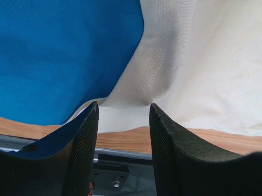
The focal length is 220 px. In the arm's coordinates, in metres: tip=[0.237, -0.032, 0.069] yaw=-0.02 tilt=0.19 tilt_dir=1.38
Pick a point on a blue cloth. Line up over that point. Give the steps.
Blue cloth: at (9, 32)
Going straight down, the gripper lands at: (123, 82)
Error right in the image ≈ -0.079 m
Error up in the image ≈ 0.039 m
Image right, in the arm's axes = (cos(yaw), sin(yaw)) = (cos(-0.02), sin(-0.02)) = (1.000, -0.020)
Image up, in the arm's axes = (-sin(yaw), cos(yaw)) = (0.020, 1.000)
Move = error right × image right + error up × image up = -0.079 × (1.000, -0.020) + 0.039 × (0.020, 1.000) = (-0.078, 0.041) m
Target = tip + move = (0.237, -0.032) + (-0.078, 0.041) = (0.159, 0.009) m
Length of the move = √((-0.078)² + 0.041²) = 0.088 m
Lined up already (within 0.02 m)? 0.088 ≥ 0.02, so no
